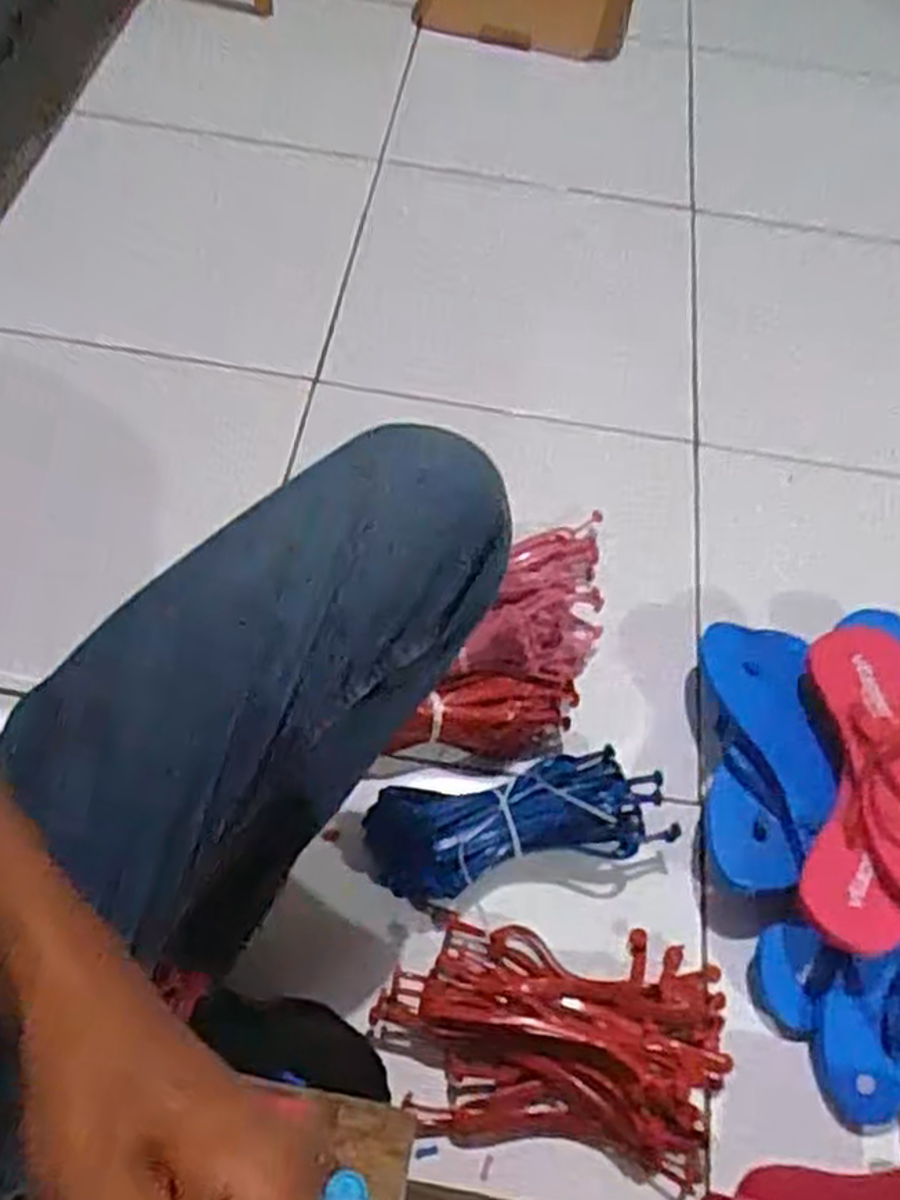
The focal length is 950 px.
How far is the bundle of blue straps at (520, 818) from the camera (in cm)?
72.8
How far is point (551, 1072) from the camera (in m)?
0.637
